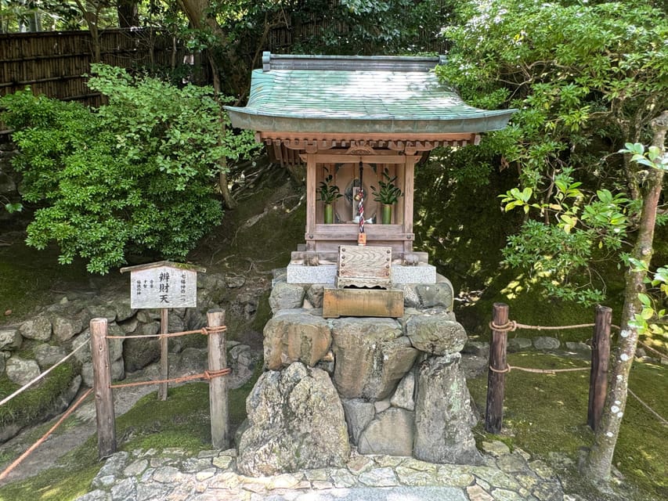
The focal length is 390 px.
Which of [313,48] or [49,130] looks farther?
[313,48]

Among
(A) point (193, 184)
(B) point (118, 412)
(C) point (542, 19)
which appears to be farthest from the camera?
(A) point (193, 184)

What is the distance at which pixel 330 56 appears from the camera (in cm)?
574

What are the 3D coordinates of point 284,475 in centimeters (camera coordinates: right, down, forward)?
(-47, 216, 378)

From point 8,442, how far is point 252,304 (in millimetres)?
3836

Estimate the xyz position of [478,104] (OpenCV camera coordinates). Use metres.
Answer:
(2.02, -2.05, 5.52)

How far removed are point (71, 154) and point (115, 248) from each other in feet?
5.22

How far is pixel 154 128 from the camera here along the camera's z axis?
21.6 feet

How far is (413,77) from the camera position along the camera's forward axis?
5.68 meters

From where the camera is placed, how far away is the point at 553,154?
5.32m

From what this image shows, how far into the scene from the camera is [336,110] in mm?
4422

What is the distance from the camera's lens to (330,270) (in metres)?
5.04

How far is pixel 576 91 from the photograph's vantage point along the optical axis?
455cm

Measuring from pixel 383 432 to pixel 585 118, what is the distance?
13.7 feet

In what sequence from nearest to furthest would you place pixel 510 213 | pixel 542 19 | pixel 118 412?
pixel 542 19
pixel 118 412
pixel 510 213

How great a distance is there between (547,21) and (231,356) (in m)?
6.53

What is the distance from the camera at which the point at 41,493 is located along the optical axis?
373 centimetres

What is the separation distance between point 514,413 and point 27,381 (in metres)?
6.52

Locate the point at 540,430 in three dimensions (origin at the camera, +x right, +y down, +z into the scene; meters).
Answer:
(2.32, 2.02, 4.42)

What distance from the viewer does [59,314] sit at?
6.16m

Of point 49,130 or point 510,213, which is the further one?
point 510,213

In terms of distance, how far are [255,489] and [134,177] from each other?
4.85 metres

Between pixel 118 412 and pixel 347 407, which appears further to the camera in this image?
pixel 118 412
